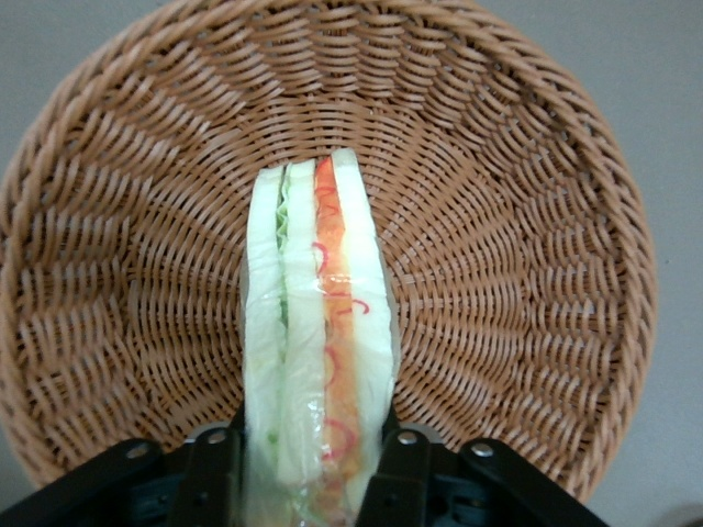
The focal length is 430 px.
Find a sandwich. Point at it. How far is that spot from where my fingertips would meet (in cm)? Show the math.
Where the fingertips would meet: pixel (322, 405), depth ≈ 16.3 cm
Sandwich: pixel (319, 362), depth ≈ 13.6 cm
Forward = object depth - fingertip depth = 13.6 - 16.3 = -2.7 cm
Right of the fingertips ≈ 0.1 cm
Down from the fingertips ≈ -2.3 cm
Distance = √(forward² + right² + down²) = √((-2.7)² + 0.1² + (-2.3)²) = 3.5 cm
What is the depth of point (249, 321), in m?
0.143
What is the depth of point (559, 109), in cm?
18.3
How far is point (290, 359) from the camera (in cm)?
13.7
